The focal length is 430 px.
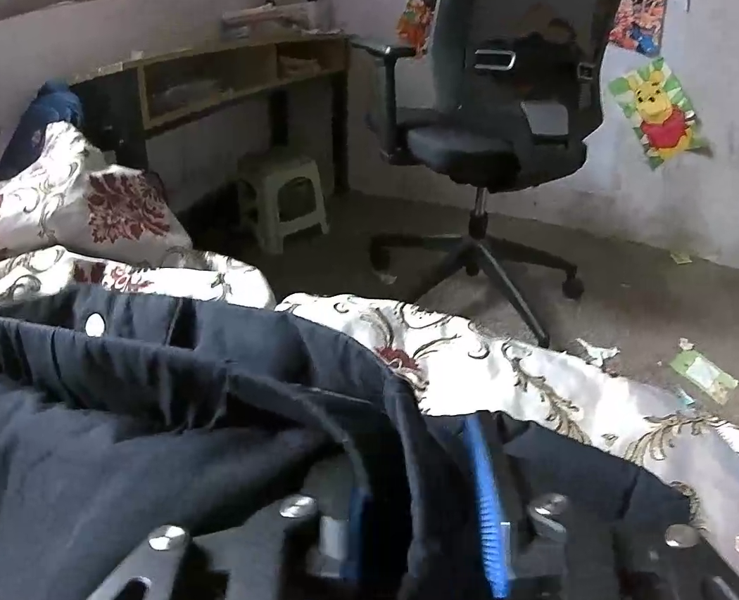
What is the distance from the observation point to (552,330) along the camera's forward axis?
1.10 meters

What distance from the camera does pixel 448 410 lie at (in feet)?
1.07

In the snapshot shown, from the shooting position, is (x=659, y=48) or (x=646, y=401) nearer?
(x=646, y=401)

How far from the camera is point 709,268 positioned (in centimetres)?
135.2

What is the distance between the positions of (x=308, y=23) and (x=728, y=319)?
185.0 cm

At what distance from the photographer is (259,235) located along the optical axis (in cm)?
145.6

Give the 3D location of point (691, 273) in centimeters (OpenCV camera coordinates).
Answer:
(123.6, -11.5, 133.1)

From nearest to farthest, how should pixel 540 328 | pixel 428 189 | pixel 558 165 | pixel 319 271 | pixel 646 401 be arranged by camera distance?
pixel 646 401, pixel 558 165, pixel 540 328, pixel 319 271, pixel 428 189

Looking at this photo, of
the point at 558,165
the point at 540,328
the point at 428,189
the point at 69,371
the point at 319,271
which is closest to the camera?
the point at 69,371

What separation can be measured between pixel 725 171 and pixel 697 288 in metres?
0.51

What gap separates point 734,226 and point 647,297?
2.116ft

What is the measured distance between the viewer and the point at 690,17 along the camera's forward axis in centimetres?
96.7

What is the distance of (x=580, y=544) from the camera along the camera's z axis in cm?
5.9

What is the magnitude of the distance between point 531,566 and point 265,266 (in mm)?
1391

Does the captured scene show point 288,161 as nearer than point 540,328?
No

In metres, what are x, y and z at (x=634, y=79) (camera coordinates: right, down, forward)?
(0.933, -0.821, 1.202)

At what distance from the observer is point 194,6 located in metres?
1.11

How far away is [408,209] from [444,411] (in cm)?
147.2

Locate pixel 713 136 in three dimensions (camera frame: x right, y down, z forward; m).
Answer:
(1.271, -0.645, 1.159)

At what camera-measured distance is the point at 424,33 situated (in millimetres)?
1401

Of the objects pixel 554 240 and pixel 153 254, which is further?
pixel 554 240

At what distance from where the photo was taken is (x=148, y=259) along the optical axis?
56.3cm

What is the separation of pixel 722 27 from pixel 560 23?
1015 mm
